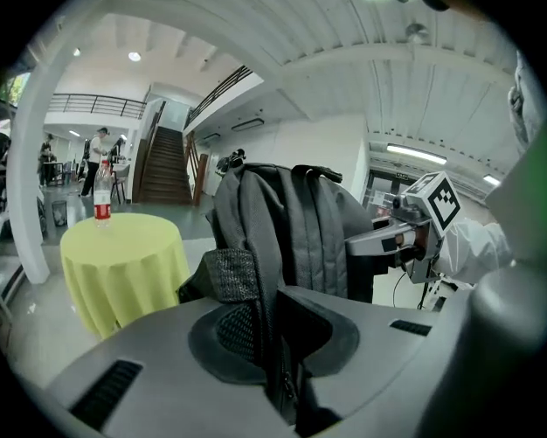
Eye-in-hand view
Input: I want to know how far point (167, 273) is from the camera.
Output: roughly 1.5 feet
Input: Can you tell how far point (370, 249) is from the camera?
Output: roughly 0.5 feet
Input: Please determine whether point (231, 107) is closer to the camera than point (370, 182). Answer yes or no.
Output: yes
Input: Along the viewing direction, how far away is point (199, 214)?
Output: roughly 8.0 feet
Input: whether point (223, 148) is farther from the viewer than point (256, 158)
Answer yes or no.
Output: yes
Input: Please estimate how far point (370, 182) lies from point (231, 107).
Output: roughly 14.8 feet
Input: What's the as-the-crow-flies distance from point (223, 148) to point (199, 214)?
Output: roughly 10.8 feet
